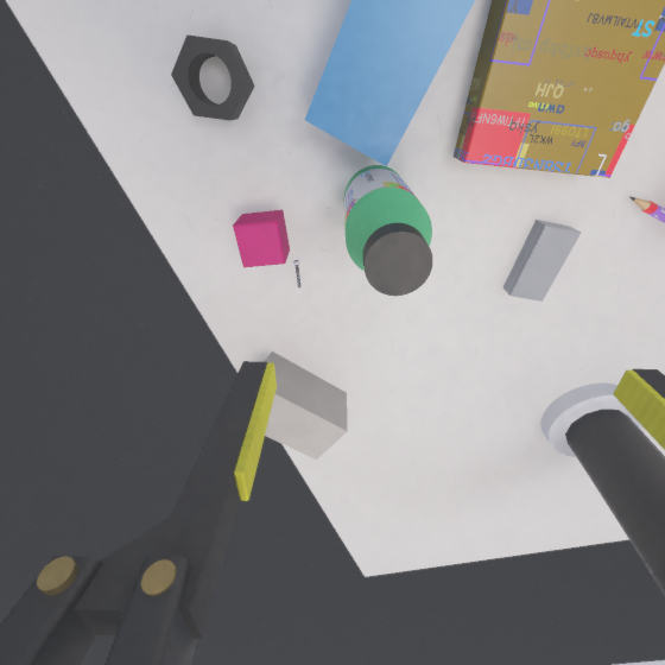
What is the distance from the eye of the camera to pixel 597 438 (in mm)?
327

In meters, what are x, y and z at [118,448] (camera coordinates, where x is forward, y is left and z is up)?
(1.639, 0.974, -0.526)

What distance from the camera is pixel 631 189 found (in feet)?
0.84

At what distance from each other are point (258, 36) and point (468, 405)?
1.148 feet

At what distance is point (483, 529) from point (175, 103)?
586 millimetres

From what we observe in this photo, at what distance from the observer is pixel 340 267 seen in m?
0.29

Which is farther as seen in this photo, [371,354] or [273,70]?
[371,354]

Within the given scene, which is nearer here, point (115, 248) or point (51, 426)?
point (115, 248)

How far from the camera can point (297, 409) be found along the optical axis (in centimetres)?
30.9

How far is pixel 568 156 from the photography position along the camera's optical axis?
0.22 m

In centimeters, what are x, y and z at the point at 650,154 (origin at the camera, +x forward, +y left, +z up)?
(24.4, -21.5, 12.0)

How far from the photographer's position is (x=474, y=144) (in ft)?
0.71

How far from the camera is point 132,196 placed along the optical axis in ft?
0.87

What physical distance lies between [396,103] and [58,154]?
45.99 inches

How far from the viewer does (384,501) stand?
0.47 metres

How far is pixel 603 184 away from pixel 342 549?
2.29 m

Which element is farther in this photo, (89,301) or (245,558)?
(245,558)
